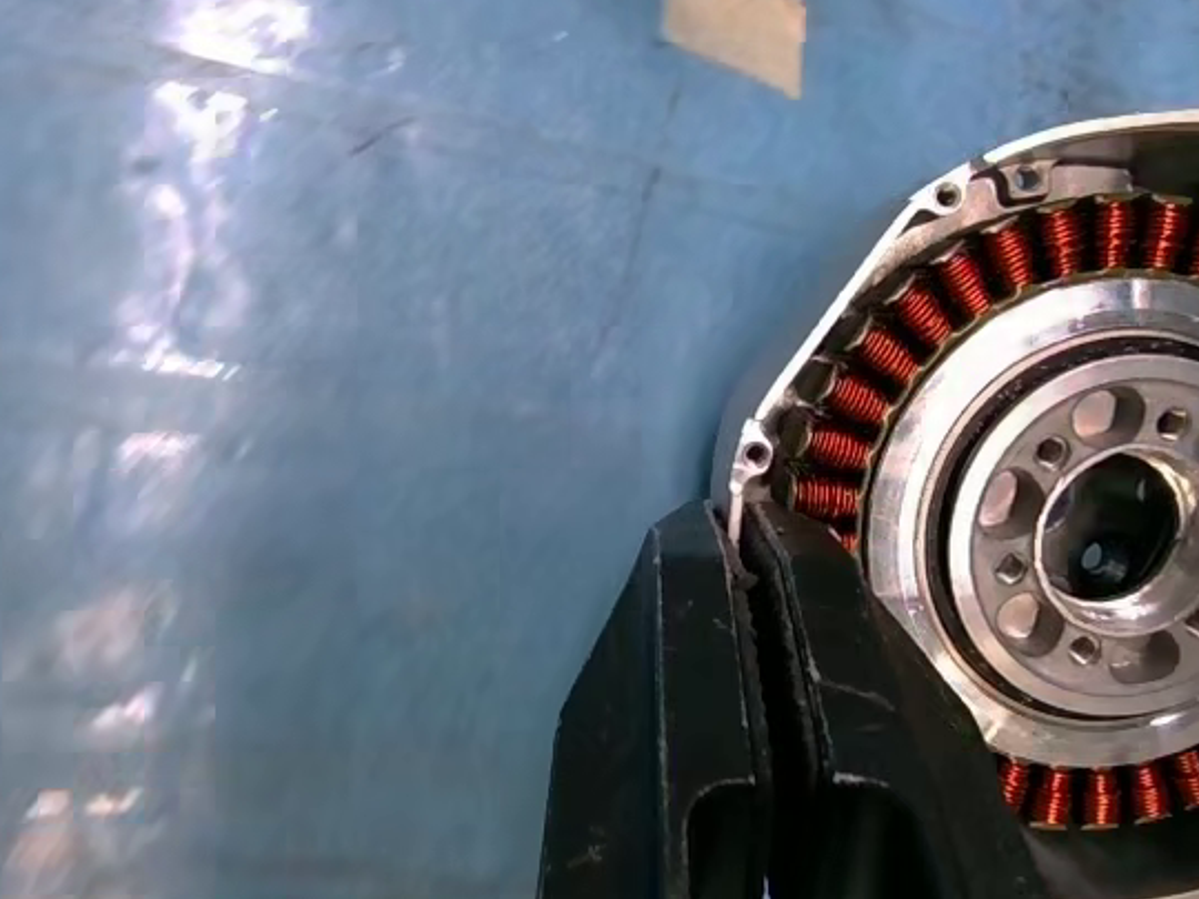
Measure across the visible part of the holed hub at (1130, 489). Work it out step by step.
Real span ~ 4.6 cm
Edge pixels: (1130, 356), (1130, 715)
Apparent span = 715 - 356 = 359 px
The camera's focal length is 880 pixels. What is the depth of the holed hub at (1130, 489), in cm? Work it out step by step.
Distance = focal length * real span / apparent span = 880 * 4.6 / 359 = 11.3 cm
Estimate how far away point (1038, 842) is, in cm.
11.1
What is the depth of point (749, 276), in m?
0.128
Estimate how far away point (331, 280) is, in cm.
10.6
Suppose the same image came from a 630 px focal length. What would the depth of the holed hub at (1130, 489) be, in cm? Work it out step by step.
Distance = focal length * real span / apparent span = 630 * 4.6 / 359 = 8.1 cm
